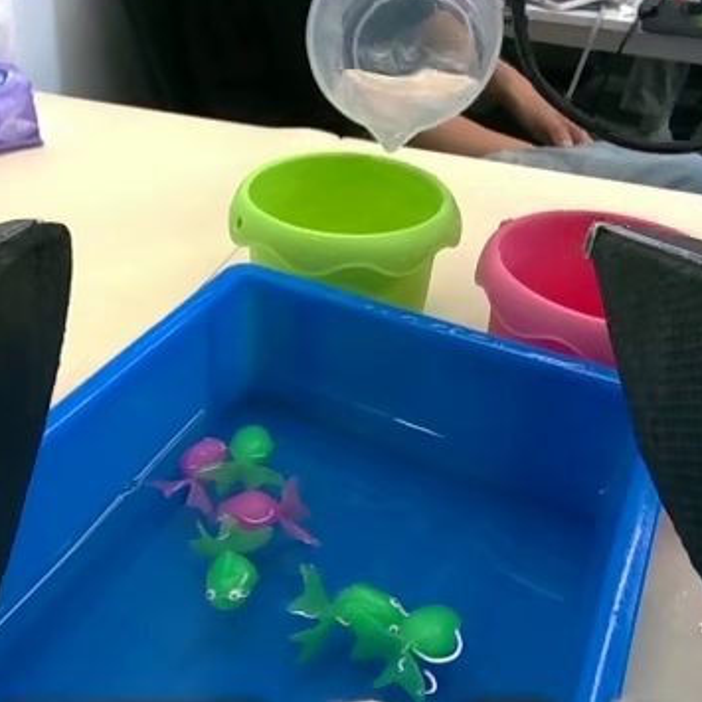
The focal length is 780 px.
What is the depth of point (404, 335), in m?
0.323
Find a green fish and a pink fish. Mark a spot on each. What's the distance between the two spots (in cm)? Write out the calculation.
Green fish: at (390, 635), depth ≈ 25.4 cm
Pink fish: at (206, 453), depth ≈ 33.7 cm
Difference across the image ≈ 7.9 cm
Depth difference = 33.7 - 25.4 = 8.3 cm
Total distance = √(difference across the image² + depth difference²) = √(7.9² + 8.3²) = 11.5 cm
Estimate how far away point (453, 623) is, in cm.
25.8
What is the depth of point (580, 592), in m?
0.283
